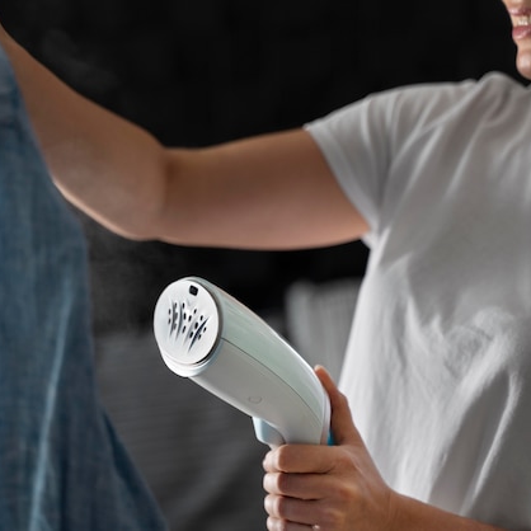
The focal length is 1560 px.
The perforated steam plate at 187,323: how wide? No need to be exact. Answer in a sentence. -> Measured across, the perforated steam plate at 187,323 comes to 7 cm.
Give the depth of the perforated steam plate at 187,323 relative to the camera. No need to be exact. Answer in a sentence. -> The perforated steam plate at 187,323 sits 127 cm from the camera.
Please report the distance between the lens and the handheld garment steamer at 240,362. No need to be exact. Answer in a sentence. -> In this image, the depth of the handheld garment steamer at 240,362 is roughly 127 cm.
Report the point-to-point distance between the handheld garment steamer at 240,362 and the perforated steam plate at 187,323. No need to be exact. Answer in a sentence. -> The distance of the handheld garment steamer at 240,362 from the perforated steam plate at 187,323 is about 5 cm.
